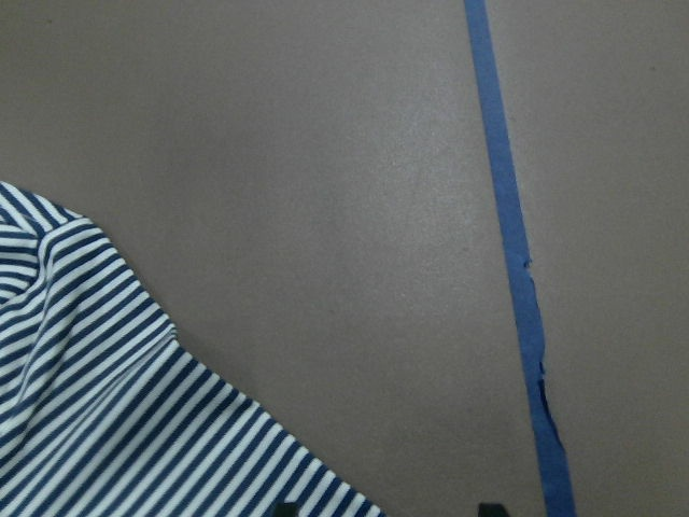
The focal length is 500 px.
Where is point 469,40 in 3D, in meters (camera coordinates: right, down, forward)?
(0.060, -0.105, 0.240)

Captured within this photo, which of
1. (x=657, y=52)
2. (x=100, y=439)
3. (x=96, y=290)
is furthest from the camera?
(x=657, y=52)

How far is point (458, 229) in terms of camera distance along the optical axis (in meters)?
0.207

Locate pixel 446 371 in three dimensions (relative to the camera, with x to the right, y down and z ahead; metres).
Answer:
(0.038, 0.043, 0.188)

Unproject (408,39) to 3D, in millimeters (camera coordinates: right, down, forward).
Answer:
(30, -106, 242)

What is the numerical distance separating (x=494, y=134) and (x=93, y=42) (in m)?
0.203

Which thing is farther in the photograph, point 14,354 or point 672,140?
point 672,140

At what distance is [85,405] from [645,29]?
29.8 cm

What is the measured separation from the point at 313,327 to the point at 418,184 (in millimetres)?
76

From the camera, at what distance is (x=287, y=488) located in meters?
0.175

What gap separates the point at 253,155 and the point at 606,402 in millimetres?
174

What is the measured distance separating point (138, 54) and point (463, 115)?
6.38 inches

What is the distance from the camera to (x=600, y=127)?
0.221 meters

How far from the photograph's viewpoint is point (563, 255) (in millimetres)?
201

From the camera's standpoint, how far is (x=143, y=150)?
22.8 centimetres

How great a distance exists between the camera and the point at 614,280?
0.197 meters

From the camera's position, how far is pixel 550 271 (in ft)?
0.653

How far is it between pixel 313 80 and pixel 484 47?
83 millimetres

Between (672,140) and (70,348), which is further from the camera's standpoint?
(672,140)

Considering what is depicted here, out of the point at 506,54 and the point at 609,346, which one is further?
the point at 506,54

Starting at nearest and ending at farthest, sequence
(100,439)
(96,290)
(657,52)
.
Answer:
(100,439)
(96,290)
(657,52)

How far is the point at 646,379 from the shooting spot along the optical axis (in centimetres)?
18.3

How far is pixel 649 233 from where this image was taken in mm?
203
